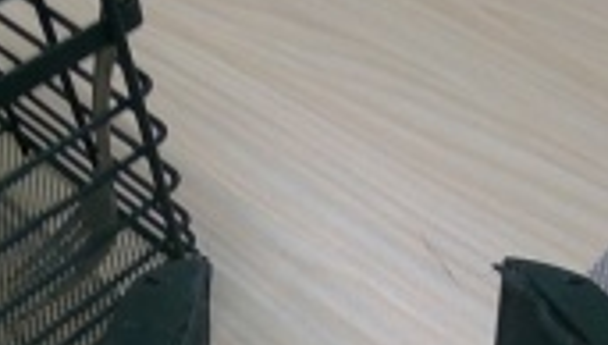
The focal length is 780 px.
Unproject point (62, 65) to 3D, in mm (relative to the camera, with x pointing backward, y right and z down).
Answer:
(-160, -49, -21)

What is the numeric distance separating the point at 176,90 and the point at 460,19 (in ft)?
0.456

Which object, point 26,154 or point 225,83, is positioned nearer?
point 26,154

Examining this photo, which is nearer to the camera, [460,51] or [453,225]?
[453,225]

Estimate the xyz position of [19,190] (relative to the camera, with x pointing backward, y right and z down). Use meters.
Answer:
(-0.304, -0.112, 0.007)

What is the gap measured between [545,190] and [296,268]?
10.2cm

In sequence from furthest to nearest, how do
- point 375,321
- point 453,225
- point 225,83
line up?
1. point 225,83
2. point 453,225
3. point 375,321

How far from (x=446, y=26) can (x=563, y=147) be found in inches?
3.56

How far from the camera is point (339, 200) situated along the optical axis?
301 mm

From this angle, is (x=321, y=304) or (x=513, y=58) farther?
(x=513, y=58)

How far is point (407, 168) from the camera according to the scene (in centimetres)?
31.2

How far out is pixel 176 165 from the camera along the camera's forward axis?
0.318m

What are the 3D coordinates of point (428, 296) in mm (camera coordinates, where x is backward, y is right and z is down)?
(-269, 43, 44)

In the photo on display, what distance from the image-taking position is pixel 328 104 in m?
0.340

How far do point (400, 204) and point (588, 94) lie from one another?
0.104 meters

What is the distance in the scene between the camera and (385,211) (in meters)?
0.296

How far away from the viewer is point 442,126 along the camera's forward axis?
0.328 m

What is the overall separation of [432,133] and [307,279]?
0.089m

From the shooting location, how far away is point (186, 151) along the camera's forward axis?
32.3 centimetres

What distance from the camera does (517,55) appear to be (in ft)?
1.180

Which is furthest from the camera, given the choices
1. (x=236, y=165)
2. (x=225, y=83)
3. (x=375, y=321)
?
(x=225, y=83)

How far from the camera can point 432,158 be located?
31.5 cm
